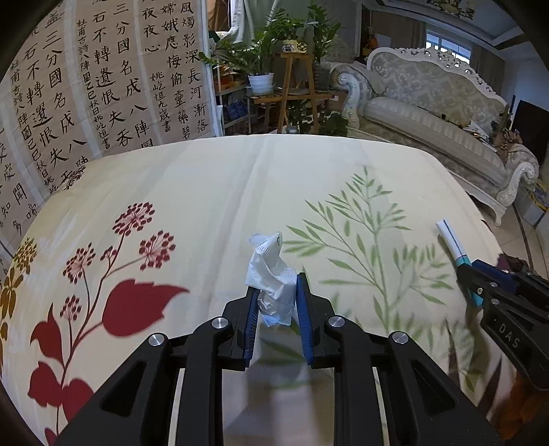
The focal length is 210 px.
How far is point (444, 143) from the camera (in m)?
1.040
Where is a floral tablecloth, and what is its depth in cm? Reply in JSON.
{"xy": [206, 191], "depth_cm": 22.1}
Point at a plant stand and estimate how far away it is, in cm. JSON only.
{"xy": [284, 98], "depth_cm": 106.6}
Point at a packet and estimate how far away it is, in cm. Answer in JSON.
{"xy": [451, 241], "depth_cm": 14.9}
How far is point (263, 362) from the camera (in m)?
0.110
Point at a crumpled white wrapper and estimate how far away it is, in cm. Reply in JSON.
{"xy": [273, 274], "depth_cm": 10.4}
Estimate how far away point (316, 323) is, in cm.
7.4
